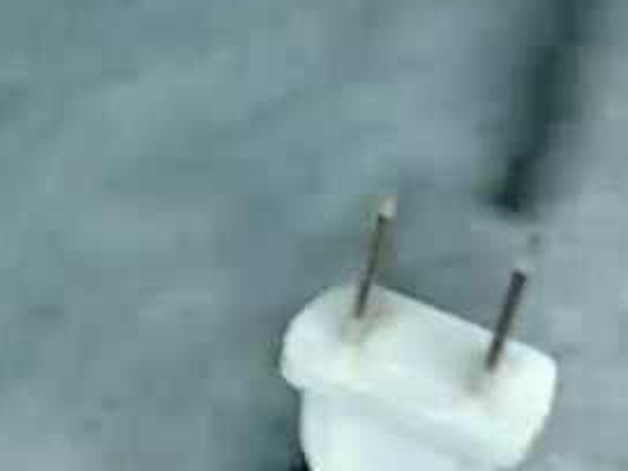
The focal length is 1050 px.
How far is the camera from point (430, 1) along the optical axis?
3.53 inches

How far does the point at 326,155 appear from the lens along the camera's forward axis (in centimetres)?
9.8

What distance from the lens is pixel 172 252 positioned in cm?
10.7

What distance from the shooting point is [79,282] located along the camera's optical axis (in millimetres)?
110

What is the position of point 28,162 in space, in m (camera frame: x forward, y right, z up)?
(0.105, -0.026, 0.007)

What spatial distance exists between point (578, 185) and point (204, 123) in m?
0.04

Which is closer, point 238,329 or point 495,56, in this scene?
point 495,56

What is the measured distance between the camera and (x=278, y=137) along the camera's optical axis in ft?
0.32

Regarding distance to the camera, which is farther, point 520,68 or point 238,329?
point 238,329

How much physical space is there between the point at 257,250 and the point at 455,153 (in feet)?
0.07

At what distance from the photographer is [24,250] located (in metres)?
0.11

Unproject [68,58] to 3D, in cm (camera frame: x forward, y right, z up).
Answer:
(9.9, -2.1, 1.5)

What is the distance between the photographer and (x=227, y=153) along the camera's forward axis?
0.10 metres

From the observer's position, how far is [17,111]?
103mm

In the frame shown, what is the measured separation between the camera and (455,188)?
9.8 cm

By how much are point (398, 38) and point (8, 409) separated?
0.06 metres

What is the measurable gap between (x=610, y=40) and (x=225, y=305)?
0.05m

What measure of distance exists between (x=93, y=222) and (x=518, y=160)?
0.137 feet

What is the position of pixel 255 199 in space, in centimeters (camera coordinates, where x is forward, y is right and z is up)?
(10.2, -0.6, 0.3)
